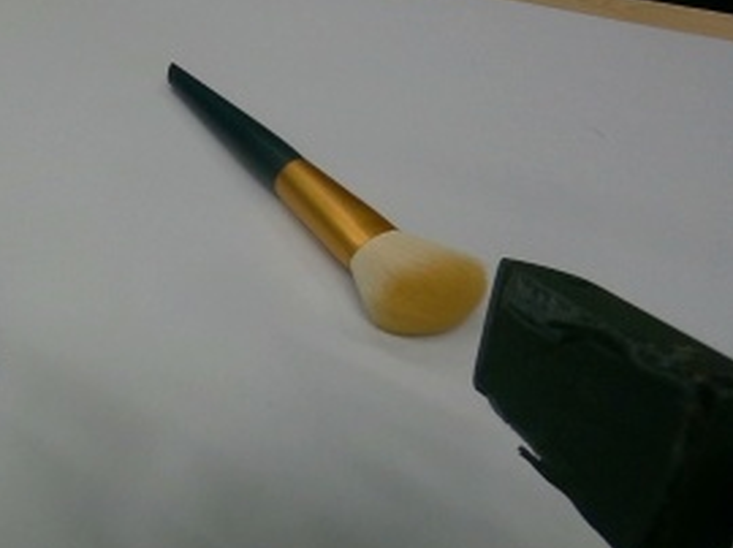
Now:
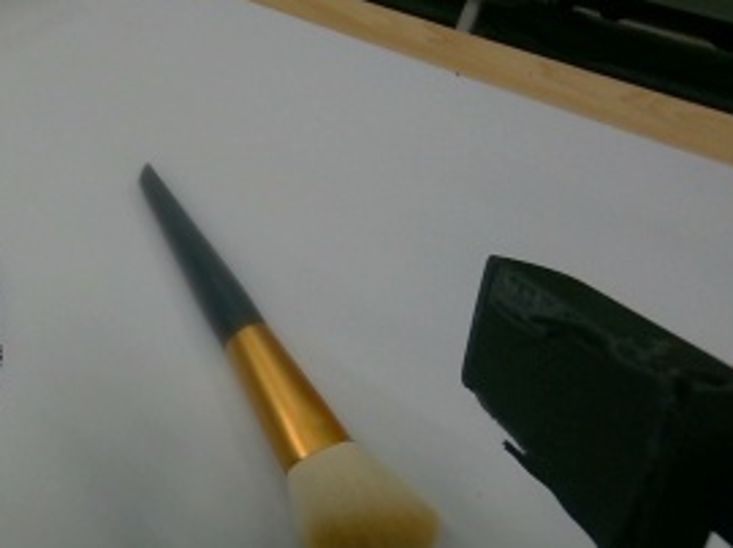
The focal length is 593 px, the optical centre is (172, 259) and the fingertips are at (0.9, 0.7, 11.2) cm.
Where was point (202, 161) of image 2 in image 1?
[220, 61]
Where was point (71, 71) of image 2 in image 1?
[83, 6]
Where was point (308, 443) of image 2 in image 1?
[360, 235]
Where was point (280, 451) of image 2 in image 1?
[338, 249]
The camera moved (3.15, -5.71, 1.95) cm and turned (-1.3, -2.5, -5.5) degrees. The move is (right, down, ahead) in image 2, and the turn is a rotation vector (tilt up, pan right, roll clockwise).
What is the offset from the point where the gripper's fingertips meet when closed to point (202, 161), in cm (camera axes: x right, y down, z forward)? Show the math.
Same point in image 1: (220, 61)
Lens distortion: small
Corrected for the turn = (220, 61) rotated by (1.3, 2.5, 5.5) degrees = (266, 52)
Parallax in y = 52 - 161 = -109 px
Pixels from centre = 52 - 259 = -207 px
Depth = (focal length × move down - pixels from centre × move ahead) / parallax = (593 × (-5.71) - (-207) × 1.95) / (-109) = (-3386.03 - (-403.65)) / (-109) = -2982.38 / (-109) = 27.4 cm
Right of the camera = (x - centre x) × depth / focal length = (202 - 172) × 27.4 / 593 = 1.4 cm
Down from the camera = (y - centre y) × depth / focal length = (161 - 259) × 27.4 / 593 = -4.5 cm
From the fingertips = (right, down, depth) - fingertips = (1.4, -4.5, 27.4) - (0.9, 0.7, 11.2) = (0.5, -5.2, 16.2) cm
Is that point where the fingertips would close? no
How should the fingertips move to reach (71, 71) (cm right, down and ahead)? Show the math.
Same point in image 1: (83, 6)
Lens distortion: small
Corrected for the turn = (83, 6) rotated by (1.3, 2.5, 5.5) degrees = (134, -15)
Parallax in y = -15 - 71 = -86 px
Pixels from centre = -15 - 259 = -274 px
Depth = (focal length × move down - pixels from centre × move ahead) / parallax = (593 × (-5.71) - (-274) × 1.95) / (-86) = (-3386.03 - (-534.3)) / (-86) = -2851.73 / (-86) = 33.2 cm
Right of the camera = (x - centre x) × depth / focal length = (71 - 172) × 33.2 / 593 = -5.7 cm
Down from the camera = (y - centre y) × depth / focal length = (71 - 259) × 33.2 / 593 = -10.5 cm
From the fingertips = (right, down, depth) - fingertips = (-5.7, -10.5, 33.2) - (0.9, 0.7, 11.2) = (-6.6, -11.2, 22.0) cm
Is that point where the fingertips would close? no
